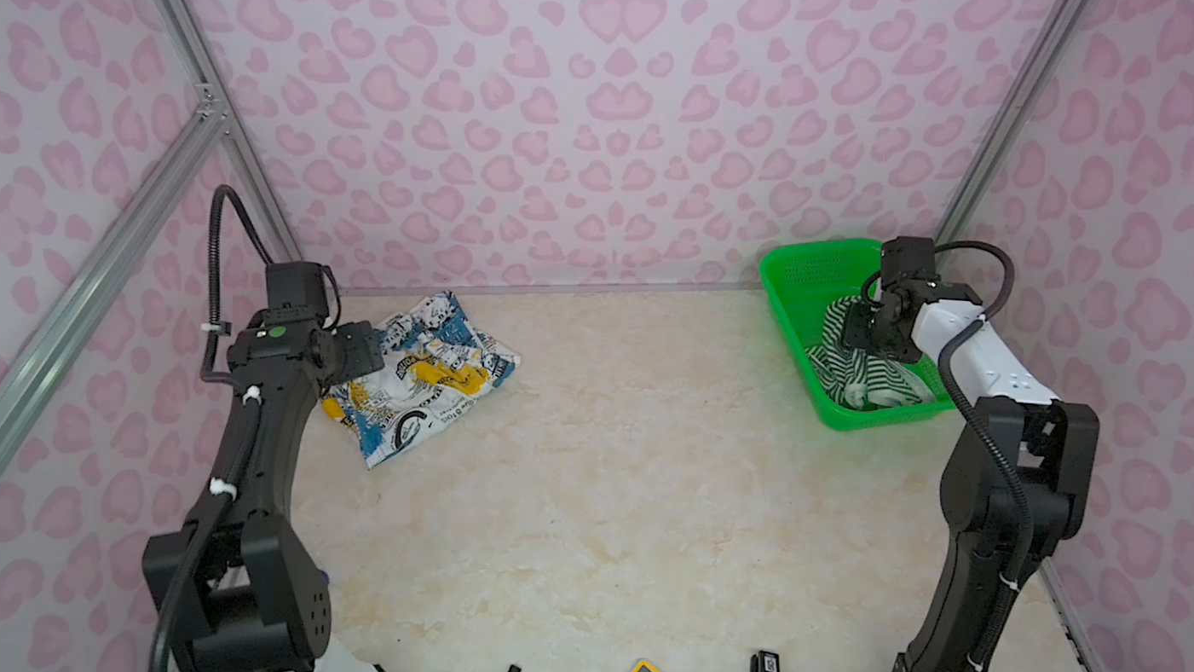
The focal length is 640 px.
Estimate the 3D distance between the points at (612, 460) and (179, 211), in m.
0.72
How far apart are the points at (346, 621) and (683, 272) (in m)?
0.82
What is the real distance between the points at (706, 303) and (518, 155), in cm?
44.6
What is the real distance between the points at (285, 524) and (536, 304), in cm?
80.6
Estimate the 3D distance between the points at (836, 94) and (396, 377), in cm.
83.2
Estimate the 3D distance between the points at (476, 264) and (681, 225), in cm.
39.5
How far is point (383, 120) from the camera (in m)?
1.00
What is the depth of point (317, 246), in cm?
118.9
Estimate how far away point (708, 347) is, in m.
1.14
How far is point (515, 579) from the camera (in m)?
0.88
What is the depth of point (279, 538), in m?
0.44
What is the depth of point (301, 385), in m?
0.57
